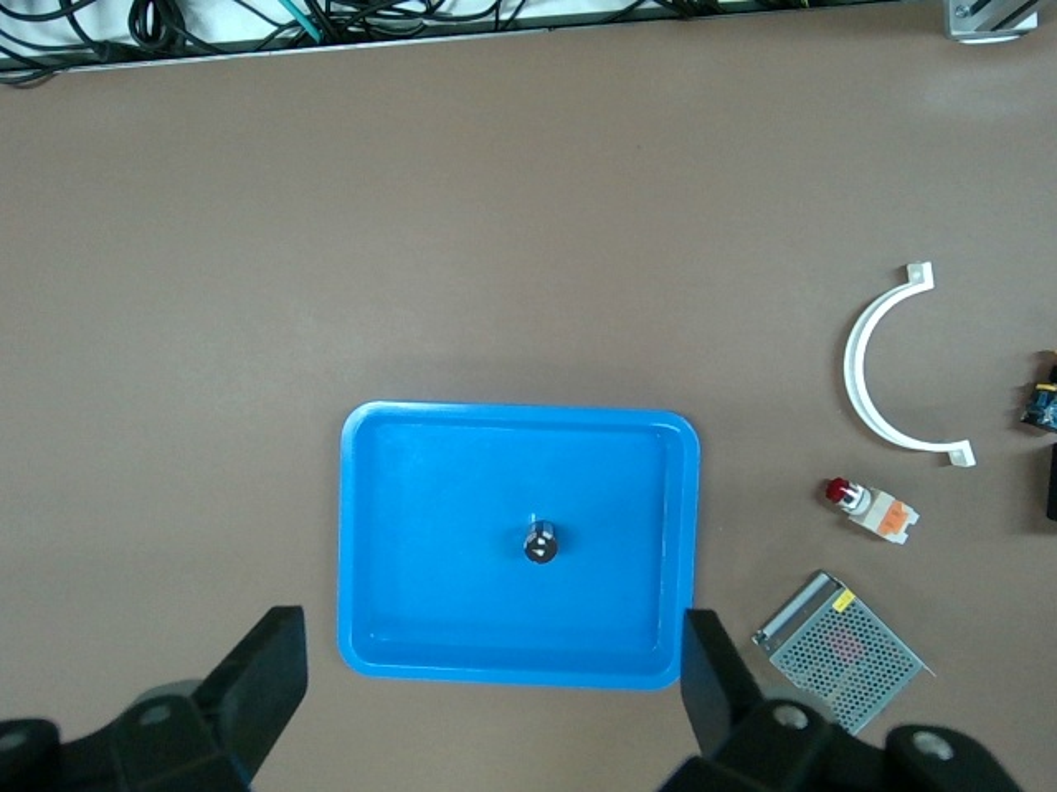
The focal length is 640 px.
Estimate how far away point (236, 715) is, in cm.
11.7
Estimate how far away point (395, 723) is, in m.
0.637
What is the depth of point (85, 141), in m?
0.623
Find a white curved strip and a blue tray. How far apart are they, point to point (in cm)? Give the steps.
White curved strip: at (919, 273), depth ~ 59.6 cm
Blue tray: at (446, 482), depth ~ 62.7 cm
Offset in the image plane ~ 48.9 cm
Depth offset = 62.7 - 59.6 = 3.1 cm
Straight-line distance = sqrt(offset in the image plane**2 + depth offset**2) = sqrt(48.9**2 + 3.1**2) = 49.0 cm
